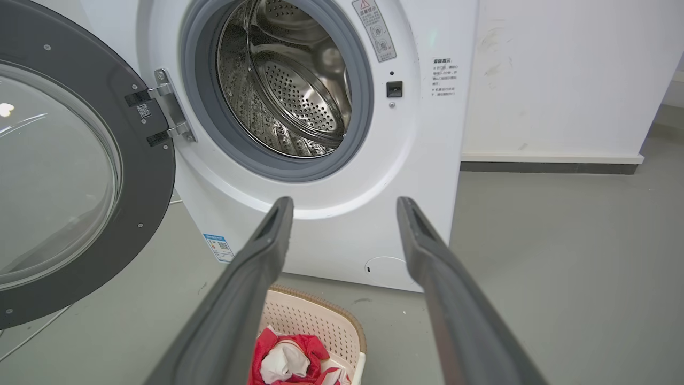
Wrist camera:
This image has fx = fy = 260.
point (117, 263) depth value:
46 centimetres.
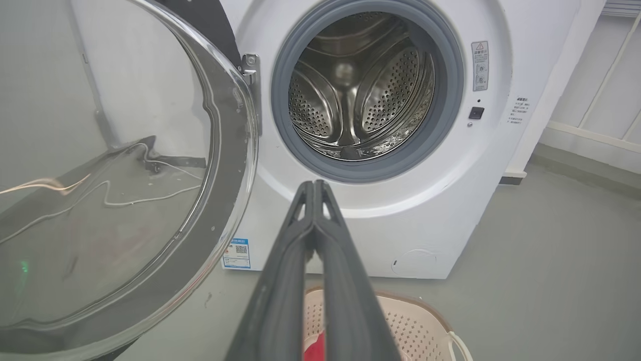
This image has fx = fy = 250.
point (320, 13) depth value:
38 centimetres.
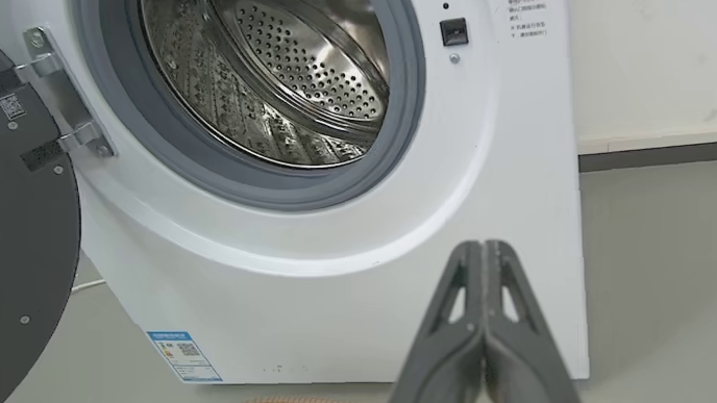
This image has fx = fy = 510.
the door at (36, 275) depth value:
58 centimetres.
